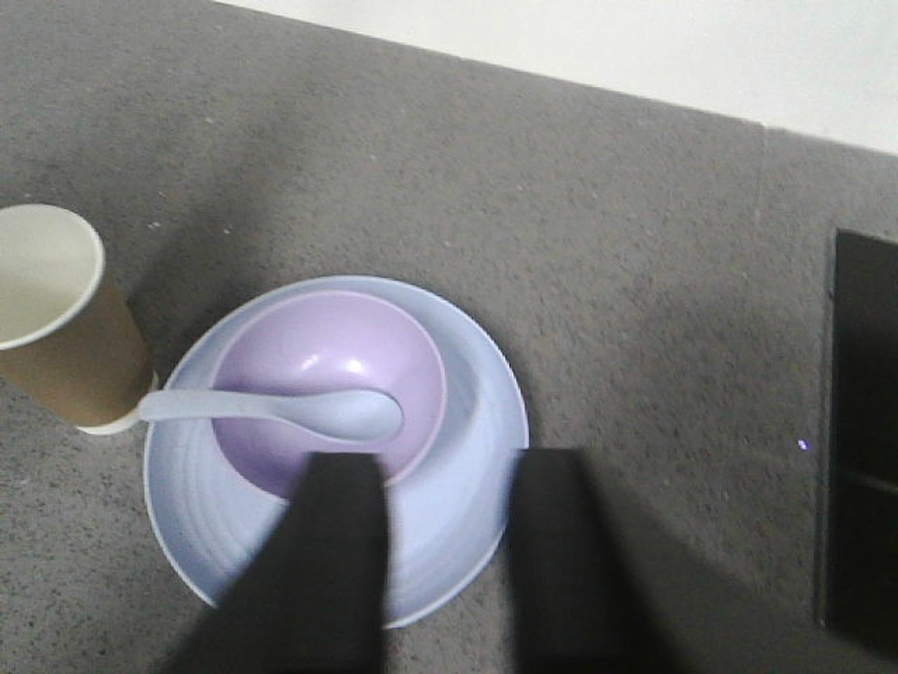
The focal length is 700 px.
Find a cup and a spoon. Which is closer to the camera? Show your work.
Cup: at (73, 350), depth ≈ 35.1 cm
Spoon: at (357, 414), depth ≈ 42.7 cm
Compare the depths: 35.1 < 42.7
Closer to the camera: cup
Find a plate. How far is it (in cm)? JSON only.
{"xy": [213, 520], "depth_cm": 39.5}
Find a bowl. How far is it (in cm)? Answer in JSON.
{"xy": [329, 340], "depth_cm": 43.6}
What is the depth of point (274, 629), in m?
0.072
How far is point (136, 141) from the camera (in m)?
0.575
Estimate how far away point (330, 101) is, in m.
0.607
